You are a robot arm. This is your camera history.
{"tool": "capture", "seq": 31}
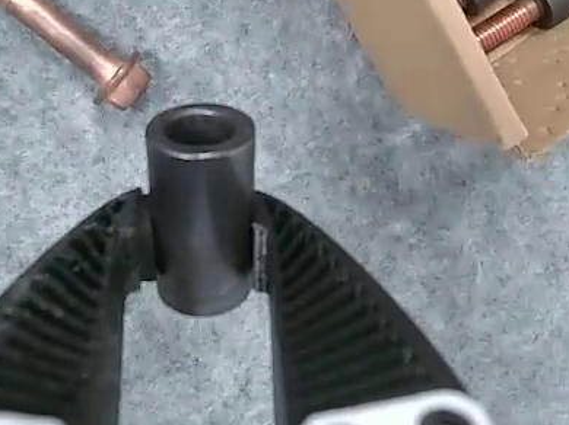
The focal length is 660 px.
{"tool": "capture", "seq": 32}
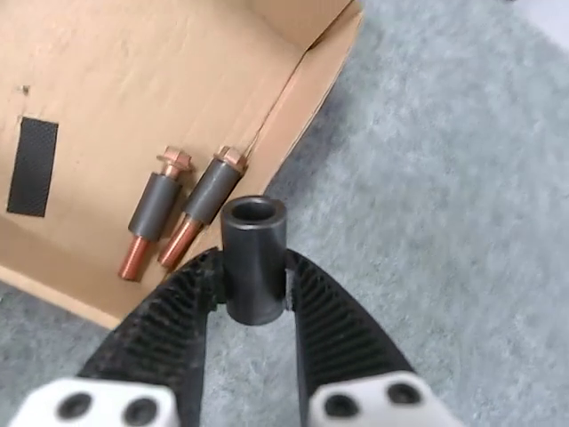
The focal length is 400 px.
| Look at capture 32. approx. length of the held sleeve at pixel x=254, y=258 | 42 mm. |
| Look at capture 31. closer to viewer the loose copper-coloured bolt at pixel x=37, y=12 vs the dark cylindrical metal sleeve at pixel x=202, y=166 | The dark cylindrical metal sleeve. |
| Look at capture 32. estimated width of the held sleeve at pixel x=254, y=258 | 20 mm. |
